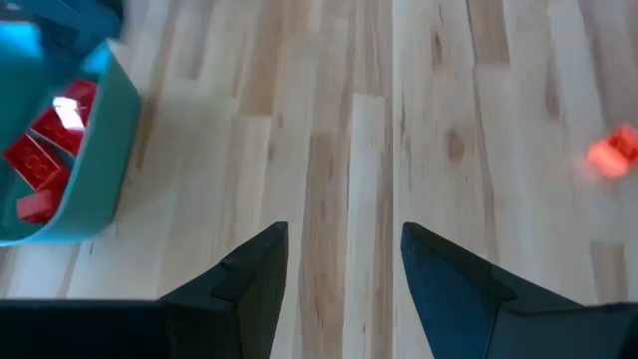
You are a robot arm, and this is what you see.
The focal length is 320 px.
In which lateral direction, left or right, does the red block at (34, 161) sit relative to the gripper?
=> left
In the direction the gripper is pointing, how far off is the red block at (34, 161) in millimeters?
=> 216
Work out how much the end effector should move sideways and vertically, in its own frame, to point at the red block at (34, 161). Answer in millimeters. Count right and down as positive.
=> (-304, 35)
